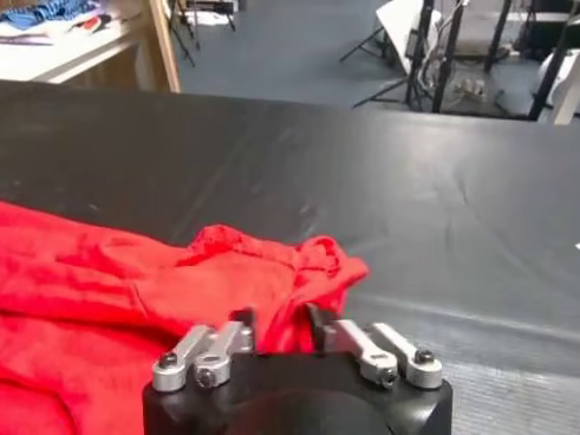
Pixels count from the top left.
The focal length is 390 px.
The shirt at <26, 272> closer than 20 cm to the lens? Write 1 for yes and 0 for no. 0
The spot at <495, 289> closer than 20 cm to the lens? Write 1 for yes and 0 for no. 0
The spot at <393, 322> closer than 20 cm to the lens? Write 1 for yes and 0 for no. 0
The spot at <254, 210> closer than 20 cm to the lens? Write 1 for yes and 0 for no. 0
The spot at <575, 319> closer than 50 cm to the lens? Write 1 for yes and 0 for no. 1
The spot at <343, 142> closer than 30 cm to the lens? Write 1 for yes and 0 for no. 0
